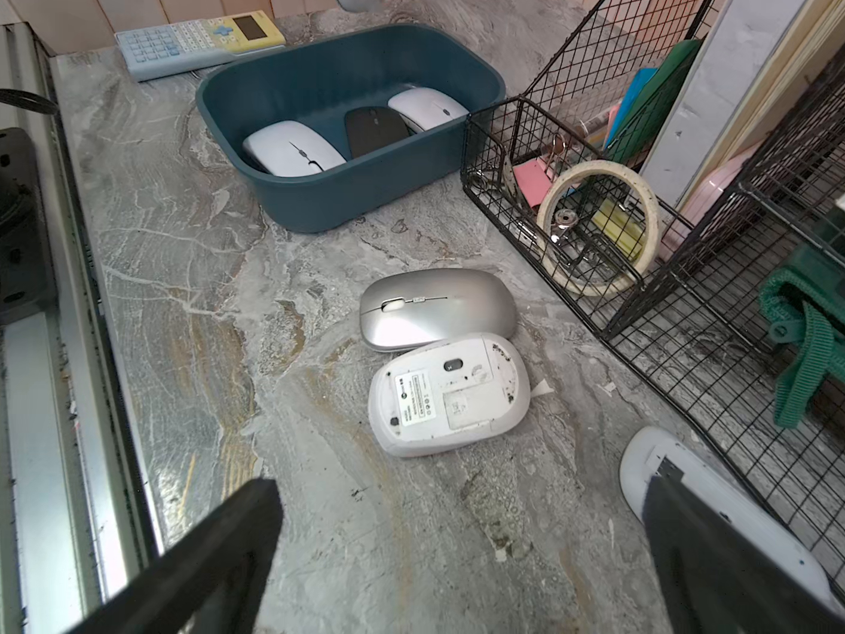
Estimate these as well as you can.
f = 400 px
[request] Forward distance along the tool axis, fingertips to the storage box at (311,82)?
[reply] 36 cm
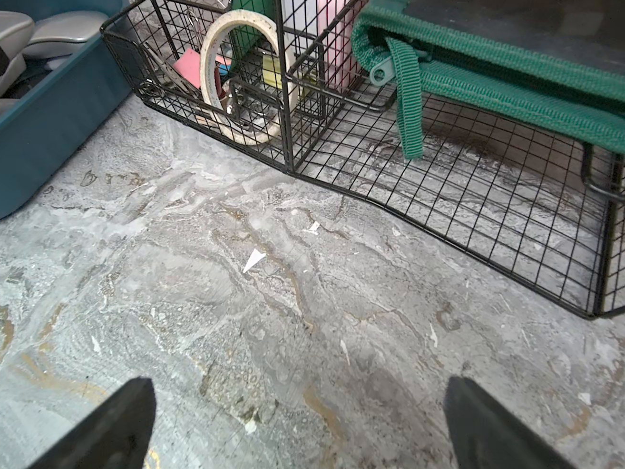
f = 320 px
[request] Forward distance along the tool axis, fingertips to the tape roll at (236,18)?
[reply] 21 cm
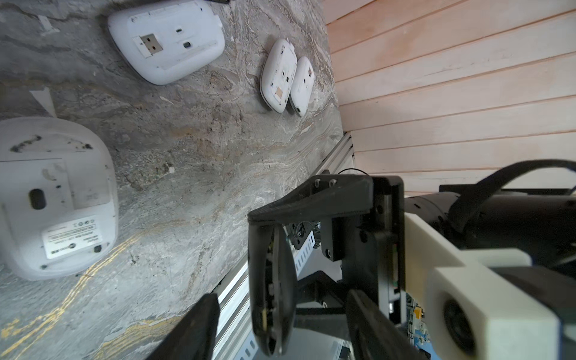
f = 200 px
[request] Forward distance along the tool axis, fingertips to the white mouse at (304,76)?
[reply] 35 cm
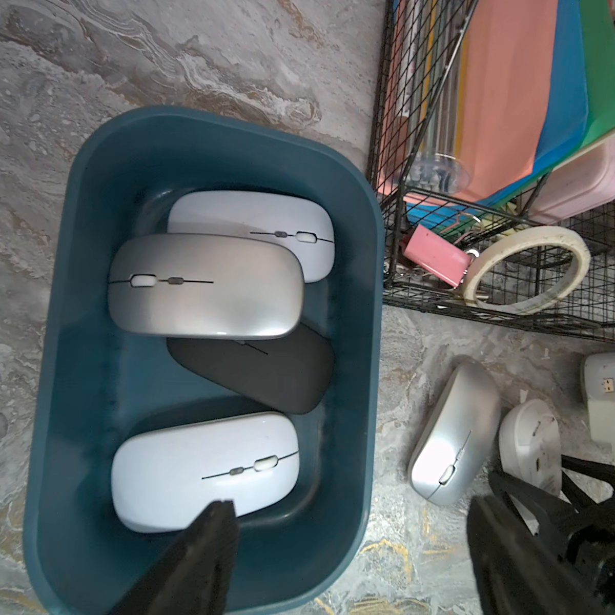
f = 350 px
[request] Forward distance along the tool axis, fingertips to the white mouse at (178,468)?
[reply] 8 cm
